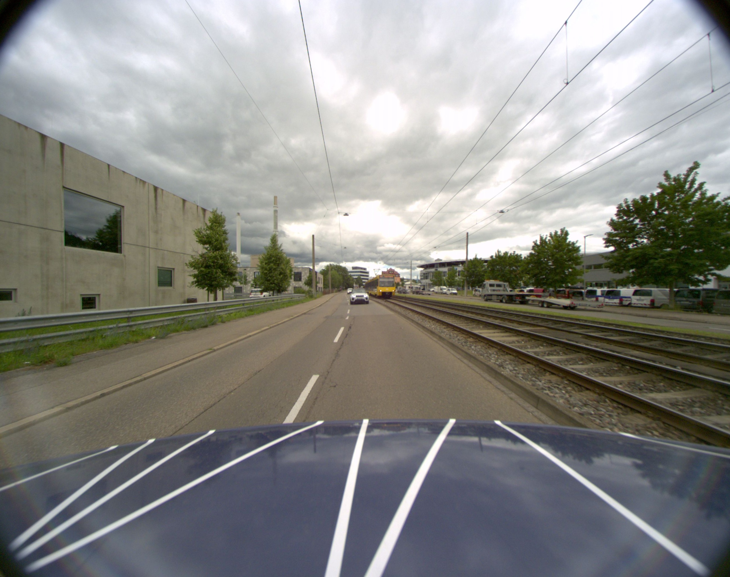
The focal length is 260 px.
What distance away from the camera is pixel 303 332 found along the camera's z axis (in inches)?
417

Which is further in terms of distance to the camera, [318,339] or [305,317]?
[305,317]

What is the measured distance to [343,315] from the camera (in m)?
17.1

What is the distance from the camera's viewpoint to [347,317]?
1529 cm

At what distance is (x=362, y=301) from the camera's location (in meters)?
25.8

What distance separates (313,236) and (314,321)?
39.5 metres

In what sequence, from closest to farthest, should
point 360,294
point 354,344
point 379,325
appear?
point 354,344
point 379,325
point 360,294

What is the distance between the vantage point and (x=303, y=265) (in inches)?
2646

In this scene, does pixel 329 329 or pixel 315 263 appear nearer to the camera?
pixel 329 329

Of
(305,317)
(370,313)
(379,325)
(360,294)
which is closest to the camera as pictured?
(379,325)

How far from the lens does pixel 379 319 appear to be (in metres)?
14.8

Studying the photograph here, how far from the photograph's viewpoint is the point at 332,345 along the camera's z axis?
794 centimetres

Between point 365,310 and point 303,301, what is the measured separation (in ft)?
34.7

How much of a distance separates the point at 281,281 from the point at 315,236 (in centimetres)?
2633

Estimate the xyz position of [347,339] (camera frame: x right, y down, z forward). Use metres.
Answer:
(-0.65, 1.65, 8.71)

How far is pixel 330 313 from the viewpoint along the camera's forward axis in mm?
19273

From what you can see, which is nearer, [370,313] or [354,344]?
[354,344]

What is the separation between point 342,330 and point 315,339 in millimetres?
2081

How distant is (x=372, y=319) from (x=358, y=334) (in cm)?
527

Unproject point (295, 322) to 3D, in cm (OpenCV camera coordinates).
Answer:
(-398, 175, 1436)

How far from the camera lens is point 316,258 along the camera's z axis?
5109cm

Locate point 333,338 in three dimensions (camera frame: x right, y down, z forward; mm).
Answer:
(-1177, 1646, 8996)

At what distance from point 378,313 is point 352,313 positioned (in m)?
2.00
